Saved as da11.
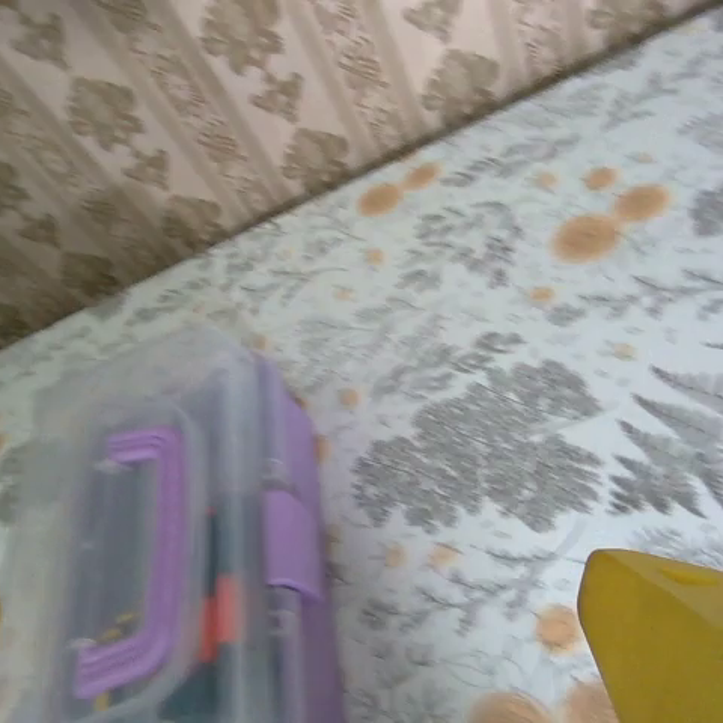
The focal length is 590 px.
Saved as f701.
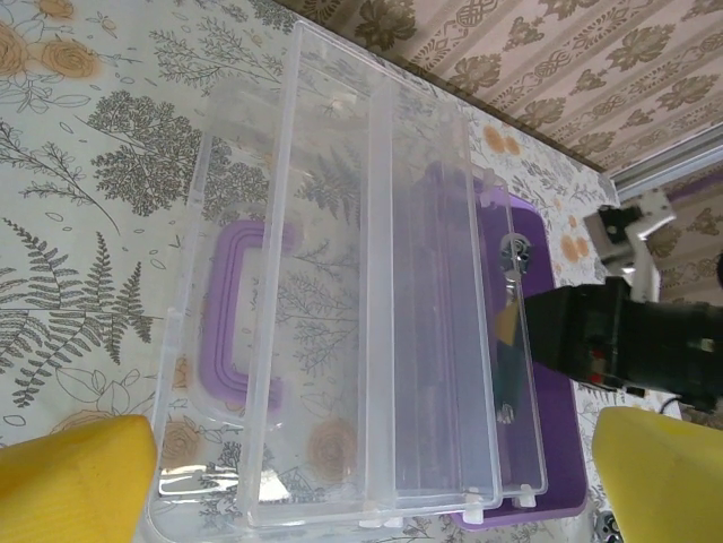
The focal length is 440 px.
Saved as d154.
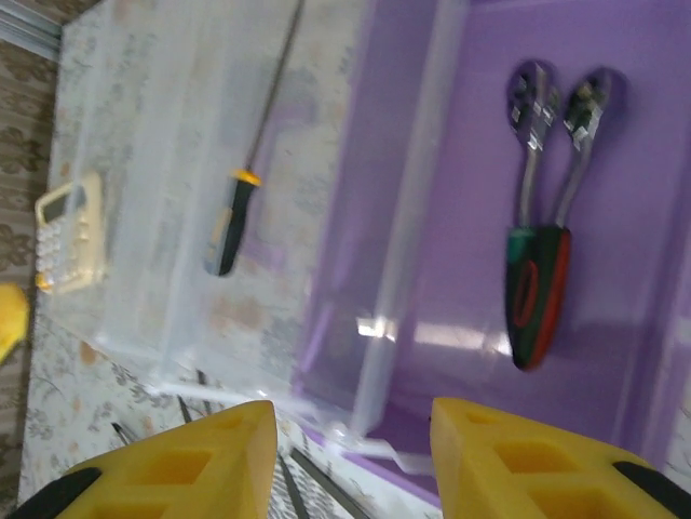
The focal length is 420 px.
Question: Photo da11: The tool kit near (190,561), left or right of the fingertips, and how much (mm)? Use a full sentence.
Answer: The lateral move that lines the hand up with the tool kit near (190,561) is 42 mm to the left.

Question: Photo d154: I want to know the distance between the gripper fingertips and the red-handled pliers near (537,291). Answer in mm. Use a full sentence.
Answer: From the end effector fingertips to the red-handled pliers near (537,291) it is 133 mm.

